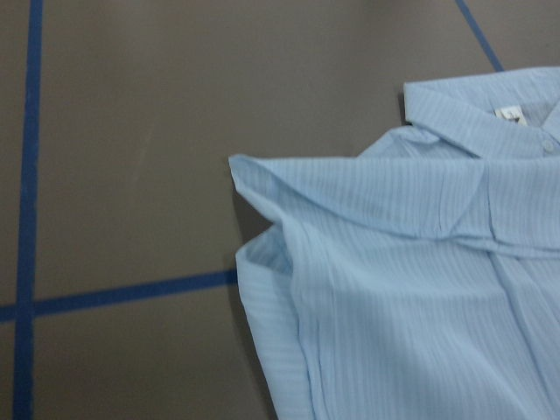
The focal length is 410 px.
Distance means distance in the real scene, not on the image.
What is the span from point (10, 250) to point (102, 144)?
8.8 cm

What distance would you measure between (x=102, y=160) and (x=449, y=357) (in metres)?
0.257

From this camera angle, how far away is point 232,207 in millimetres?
274

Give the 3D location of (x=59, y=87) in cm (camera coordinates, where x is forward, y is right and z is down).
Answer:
(29.5, -16.0, -9.1)

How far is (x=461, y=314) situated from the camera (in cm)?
26.3

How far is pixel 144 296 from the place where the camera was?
24.2 cm

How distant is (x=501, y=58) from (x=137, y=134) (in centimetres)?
33.9

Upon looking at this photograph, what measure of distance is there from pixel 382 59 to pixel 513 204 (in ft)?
0.535

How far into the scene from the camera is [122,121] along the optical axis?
0.290 meters

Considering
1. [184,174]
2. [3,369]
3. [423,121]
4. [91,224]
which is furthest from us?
[423,121]

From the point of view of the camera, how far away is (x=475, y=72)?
37.2cm

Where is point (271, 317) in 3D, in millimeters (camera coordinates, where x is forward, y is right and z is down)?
(243, -5, 62)

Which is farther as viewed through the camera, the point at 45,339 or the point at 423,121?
the point at 423,121

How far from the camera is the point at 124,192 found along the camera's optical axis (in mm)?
267

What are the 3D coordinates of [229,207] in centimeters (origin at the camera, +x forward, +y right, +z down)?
(27.4, -3.4, -0.3)

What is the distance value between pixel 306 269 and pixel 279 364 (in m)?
0.057

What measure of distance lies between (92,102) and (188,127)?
7.1cm

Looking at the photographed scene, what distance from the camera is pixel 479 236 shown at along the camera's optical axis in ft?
0.950

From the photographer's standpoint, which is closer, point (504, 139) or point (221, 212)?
point (221, 212)

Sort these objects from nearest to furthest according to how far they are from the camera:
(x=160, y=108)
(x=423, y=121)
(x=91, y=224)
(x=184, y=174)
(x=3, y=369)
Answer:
(x=3, y=369) < (x=91, y=224) < (x=184, y=174) < (x=160, y=108) < (x=423, y=121)

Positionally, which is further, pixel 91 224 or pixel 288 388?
pixel 91 224

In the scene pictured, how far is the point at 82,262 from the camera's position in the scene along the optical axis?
24.4 cm

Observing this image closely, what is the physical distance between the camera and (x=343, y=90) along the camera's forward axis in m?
0.336
